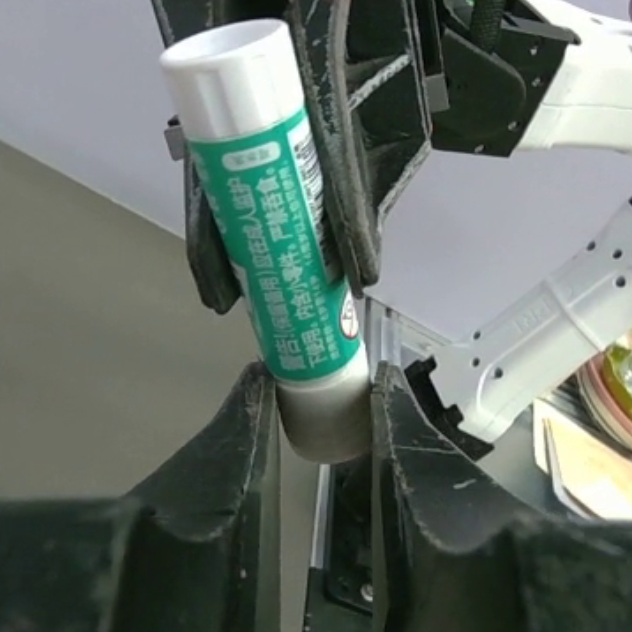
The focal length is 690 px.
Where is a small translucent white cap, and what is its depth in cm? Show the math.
Location: (232, 75)
Endpoints: (172, 96), (295, 65)
Size in the image = √((295 − 172)² + (96 − 65)²) = 127 px
Actual size ≈ 1.8 cm
Depth = focal length × actual size / size in the image = 690 × 1.8 / 127 = 9.8 cm
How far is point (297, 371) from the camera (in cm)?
12.5
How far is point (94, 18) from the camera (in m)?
0.678
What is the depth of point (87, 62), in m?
0.703
